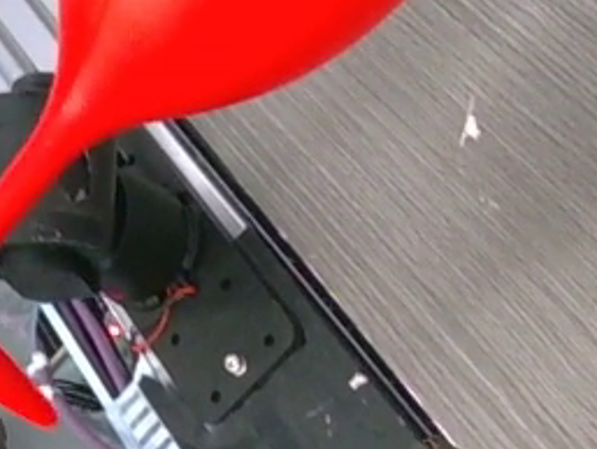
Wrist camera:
- the surface at (x=342, y=329) depth: 484 millimeters
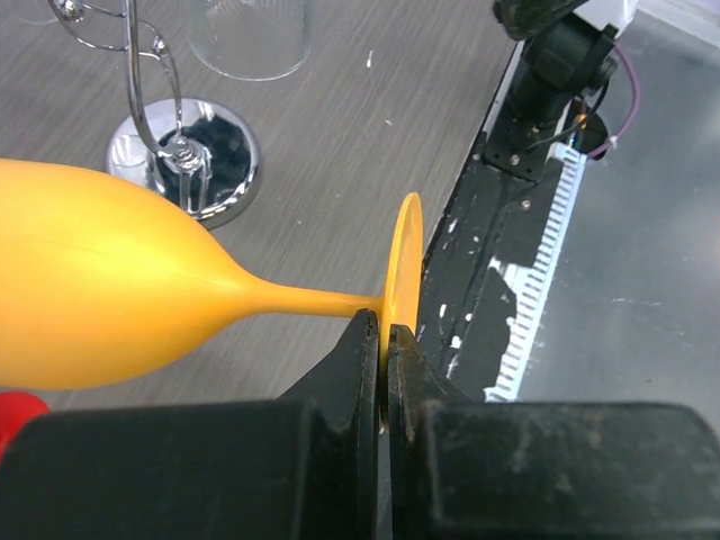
- the surface at (x=449, y=233) depth: 508 millimeters
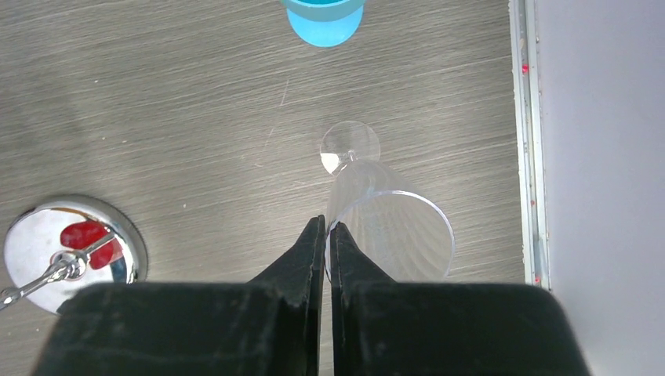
- the surface at (x=20, y=105) depth: 347 millimeters
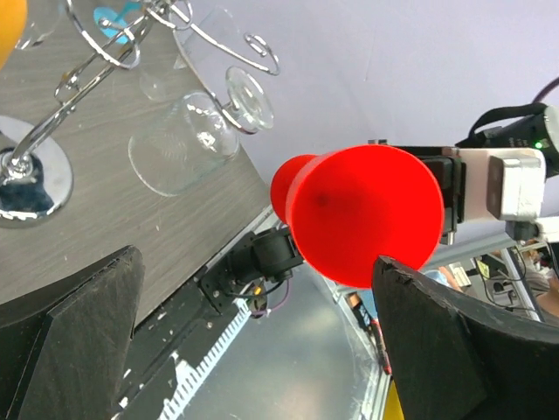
- the surface at (x=106, y=262) depth: 119 millimeters
